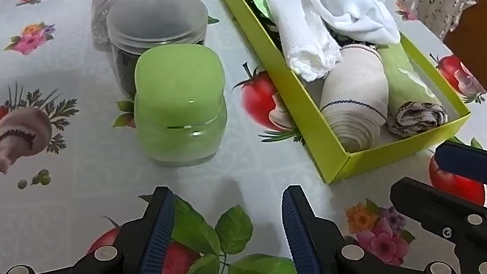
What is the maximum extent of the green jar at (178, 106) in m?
0.070 metres
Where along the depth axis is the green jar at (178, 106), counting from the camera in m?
0.146 metres
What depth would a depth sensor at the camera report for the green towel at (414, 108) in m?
0.192 metres
